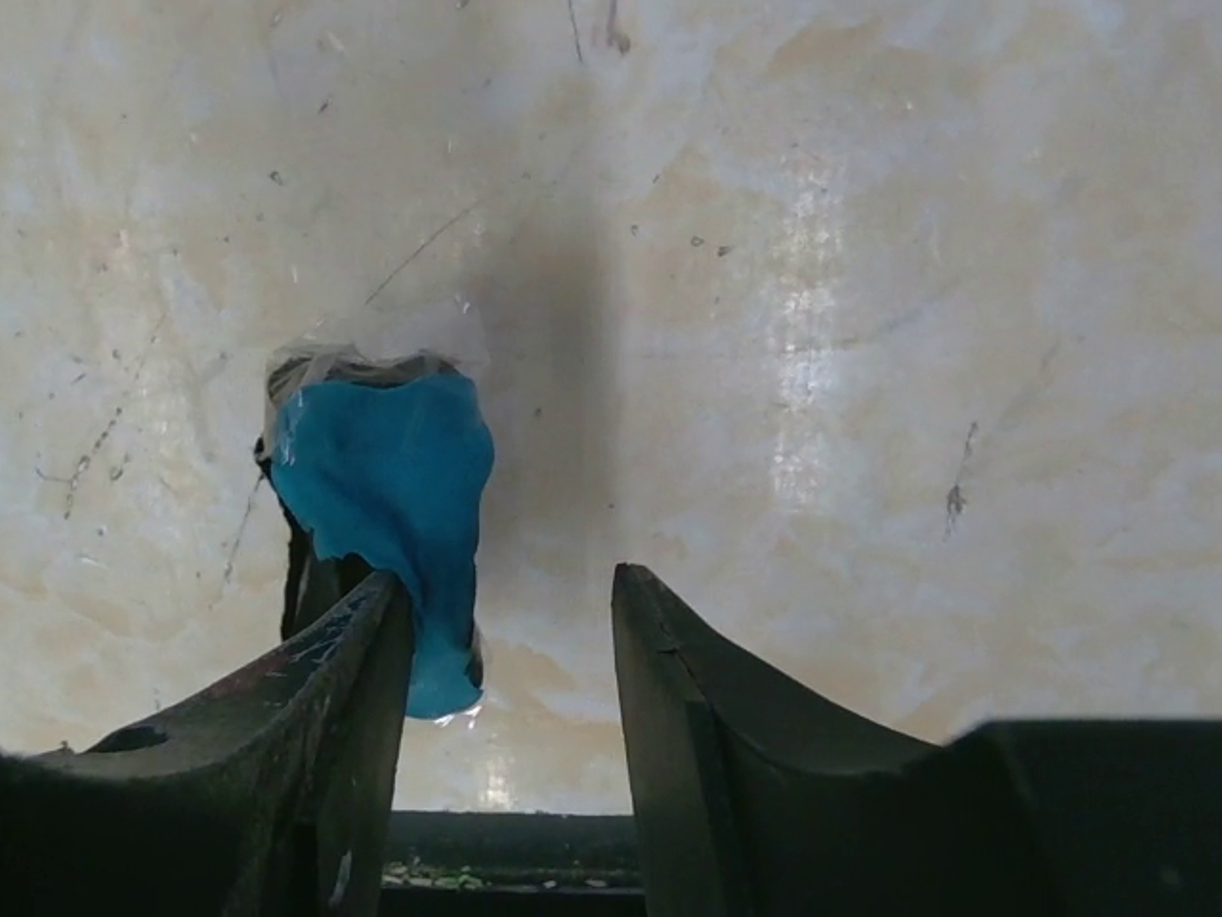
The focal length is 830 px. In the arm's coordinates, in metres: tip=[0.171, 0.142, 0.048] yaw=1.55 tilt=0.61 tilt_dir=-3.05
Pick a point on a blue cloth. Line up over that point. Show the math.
Blue cloth: at (384, 449)
Going straight down, the gripper lands at: (534, 507)
Offset right in the image ≈ -0.022 m
Offset up in the image ≈ 0.025 m
Image right, in the arm's axes = (cos(yaw), sin(yaw)) = (cos(1.55), sin(1.55)) = (0.021, 1.000)
Image up, in the arm's axes = (-sin(yaw), cos(yaw)) = (-1.000, 0.021)
Move = offset right * image right + offset up * image up = -0.022 * (0.021, 1.000) + 0.025 * (-1.000, 0.021) = (-0.025, -0.021) m
New position = tip + move = (0.171, 0.142) + (-0.025, -0.021) = (0.146, 0.121) m
Distance to move = sqrt((-0.025)^2 + (-0.021)^2) = 0.033 m
Lined up already (within 0.02 m)? 0.033 >= 0.02, so no
